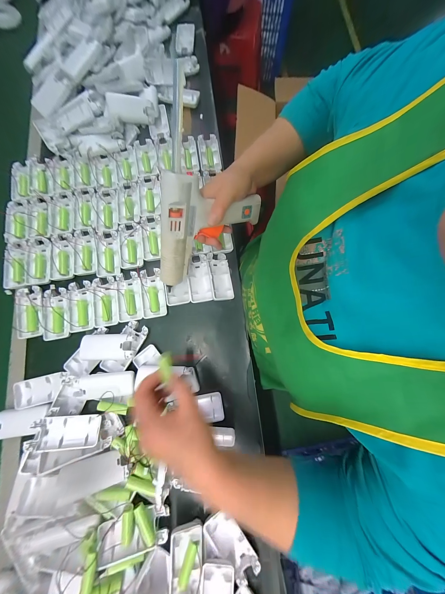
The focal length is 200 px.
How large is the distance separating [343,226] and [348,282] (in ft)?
0.19

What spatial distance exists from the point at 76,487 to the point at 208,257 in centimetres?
40.3

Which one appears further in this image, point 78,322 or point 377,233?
point 78,322

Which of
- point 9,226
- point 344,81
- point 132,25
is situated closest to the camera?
point 344,81

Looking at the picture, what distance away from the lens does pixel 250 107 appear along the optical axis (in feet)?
2.05

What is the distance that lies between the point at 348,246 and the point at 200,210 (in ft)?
0.67

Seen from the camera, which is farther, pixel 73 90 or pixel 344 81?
pixel 73 90

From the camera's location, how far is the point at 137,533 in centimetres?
30.0

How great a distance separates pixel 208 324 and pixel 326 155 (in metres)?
0.31

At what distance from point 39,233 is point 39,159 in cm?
18.4

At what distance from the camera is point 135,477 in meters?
0.31

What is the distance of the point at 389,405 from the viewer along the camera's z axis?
6.66 inches

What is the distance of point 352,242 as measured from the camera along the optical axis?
0.20 metres

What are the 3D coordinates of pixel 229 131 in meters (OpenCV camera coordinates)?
(0.040, -1.014, 1.248)

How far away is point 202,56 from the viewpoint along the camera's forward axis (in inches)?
21.87

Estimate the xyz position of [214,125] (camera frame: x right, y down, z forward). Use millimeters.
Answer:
(-18, -405, 482)

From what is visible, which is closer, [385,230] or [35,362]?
[385,230]

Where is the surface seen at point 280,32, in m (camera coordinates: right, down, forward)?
(0.343, -1.569, 1.210)

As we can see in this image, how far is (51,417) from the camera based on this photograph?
31.8 centimetres

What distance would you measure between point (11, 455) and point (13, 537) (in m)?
0.12

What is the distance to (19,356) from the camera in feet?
1.24

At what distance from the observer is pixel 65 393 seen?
0.35 metres

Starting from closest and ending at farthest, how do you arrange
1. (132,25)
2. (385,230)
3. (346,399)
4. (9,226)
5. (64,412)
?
(385,230), (346,399), (64,412), (9,226), (132,25)
